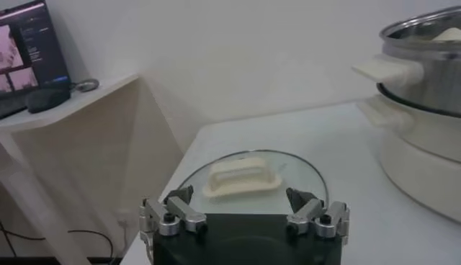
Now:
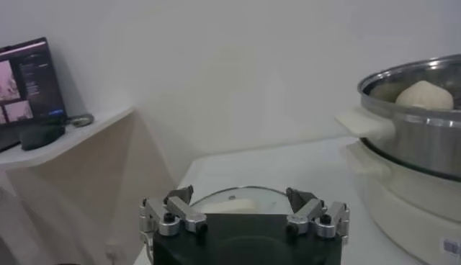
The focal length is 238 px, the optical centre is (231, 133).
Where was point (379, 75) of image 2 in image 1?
[405, 24]
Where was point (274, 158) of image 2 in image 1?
[283, 124]
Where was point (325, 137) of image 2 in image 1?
[337, 103]
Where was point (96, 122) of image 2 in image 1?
[101, 87]
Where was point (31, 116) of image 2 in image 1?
[36, 83]
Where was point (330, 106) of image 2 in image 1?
[343, 70]
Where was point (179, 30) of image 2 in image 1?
out of view
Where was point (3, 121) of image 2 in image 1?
[9, 90]
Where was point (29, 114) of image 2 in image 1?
[33, 81]
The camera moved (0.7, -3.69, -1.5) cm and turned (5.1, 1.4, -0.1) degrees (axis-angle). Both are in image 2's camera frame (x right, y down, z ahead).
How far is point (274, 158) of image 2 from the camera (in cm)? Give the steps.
In image 1: (283, 124)
Lens distortion: small
With the camera's turn undone = (283, 124) rotated by (-5.1, -1.4, 0.1) degrees = (277, 145)
Disparity in y = 145 − 158 = -13 px
Pixels from centre = 145 − 133 = 12 px
Depth = (focal length × move down − pixels from centre × move ahead) ÷ disparity = (238 × (-3.69) − 12 × (-1.5)) ÷ (-13) = (-878.22 − (-18)) ÷ (-13) = -860.22 ÷ (-13) = 66.2 cm
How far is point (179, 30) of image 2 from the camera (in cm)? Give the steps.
In image 1: out of view, so can't triangulate
Depth by eye ≈ 66.0 cm
